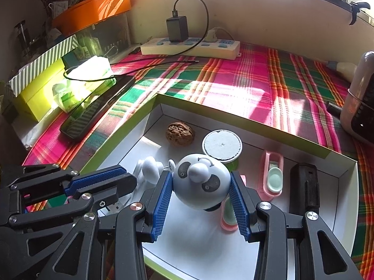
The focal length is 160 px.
### Given the charger near x=192, y=47 and the black block near x=305, y=189, return the one farther from the camera. Answer in a sentence.
Out of the charger near x=192, y=47 and the black block near x=305, y=189, the one further from the camera is the charger.

### need width of the walnut near x=180, y=133
Tell me briefly.
The breadth of the walnut near x=180, y=133 is about 1.2 inches.

